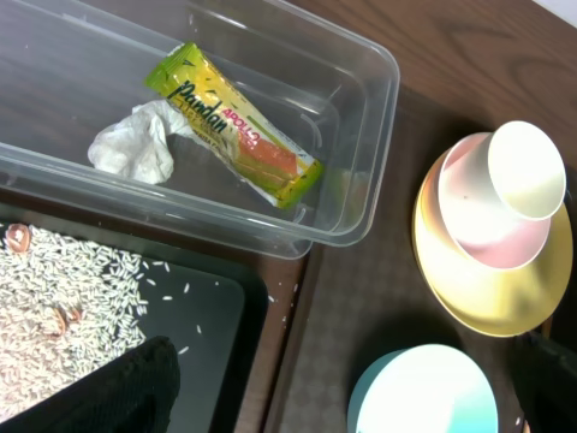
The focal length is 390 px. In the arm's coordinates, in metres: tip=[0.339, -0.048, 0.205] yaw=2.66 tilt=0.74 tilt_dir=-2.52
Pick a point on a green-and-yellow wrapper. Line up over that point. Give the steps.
Green-and-yellow wrapper: pixel (260, 154)
Spot straight below the gripper: (230, 312)
Gap right in the image ≈ 0.013 m
Gap up in the image ≈ 0.118 m
Image right, in the arm's axes = (cos(yaw), sin(yaw)) = (cos(2.66), sin(2.66)) = (-0.886, 0.463)
Image up, in the arm's axes = (-sin(yaw), cos(yaw)) = (-0.463, -0.886)
Move = gap right * image right + gap up * image up = 0.013 * (-0.886, 0.463) + 0.118 * (-0.463, -0.886) = (-0.066, -0.099) m
New position = tip + move = (0.339, -0.048) + (-0.066, -0.099) = (0.273, -0.147) m
Length of the move = sqrt((-0.066)^2 + (-0.099)^2) = 0.119 m
Lined up before moving (within 0.02 m)? 0.119 >= 0.02, so no
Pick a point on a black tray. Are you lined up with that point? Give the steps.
Black tray: pixel (222, 306)
Spot straight below the gripper: (230, 312)
Gap right in the image ≈ -0.006 m
Gap up in the image ≈ 0.005 m
Image right, in the arm's axes = (cos(yaw), sin(yaw)) = (cos(2.66), sin(2.66)) = (-0.886, 0.463)
Image up, in the arm's axes = (-sin(yaw), cos(yaw)) = (-0.463, -0.886)
Move = gap right * image right + gap up * image up = -0.006 * (-0.886, 0.463) + 0.005 * (-0.463, -0.886) = (0.003, -0.007) m
New position = tip + move = (0.339, -0.048) + (0.003, -0.007) = (0.342, -0.055) m
Length of the move = sqrt(0.003^2 + (-0.007)^2) = 0.008 m
Lined up (within 0.02 m)? 0.008 < 0.02, so yes
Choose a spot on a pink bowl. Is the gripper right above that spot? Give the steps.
Pink bowl: pixel (503, 239)
Spot straight below the gripper: (230, 312)
Gap right in the image ≈ 0.237 m
Gap up in the image ≈ 0.064 m
Image right, in the arm's axes = (cos(yaw), sin(yaw)) = (cos(2.66), sin(2.66)) = (-0.886, 0.463)
Image up, in the arm's axes = (-sin(yaw), cos(yaw)) = (-0.463, -0.886)
Move = gap right * image right + gap up * image up = 0.237 * (-0.886, 0.463) + 0.064 * (-0.463, -0.886) = (-0.240, 0.053) m
New position = tip + move = (0.339, -0.048) + (-0.240, 0.053) = (0.099, 0.005) m
Length of the move = sqrt((-0.240)^2 + 0.053^2) = 0.246 m
Lined up (within 0.02 m)? 0.246 >= 0.02, so no
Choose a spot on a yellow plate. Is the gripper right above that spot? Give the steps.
Yellow plate: pixel (500, 301)
Spot straight below the gripper: (230, 312)
Gap right in the image ≈ 0.248 m
Gap up in the image ≈ 0.008 m
Image right, in the arm's axes = (cos(yaw), sin(yaw)) = (cos(2.66), sin(2.66)) = (-0.886, 0.463)
Image up, in the arm's axes = (-sin(yaw), cos(yaw)) = (-0.463, -0.886)
Move = gap right * image right + gap up * image up = 0.248 * (-0.886, 0.463) + 0.008 * (-0.463, -0.886) = (-0.223, 0.108) m
New position = tip + move = (0.339, -0.048) + (-0.223, 0.108) = (0.116, 0.060) m
Length of the move = sqrt((-0.223)^2 + 0.108^2) = 0.248 m
Lined up (within 0.02 m)? 0.248 >= 0.02, so no
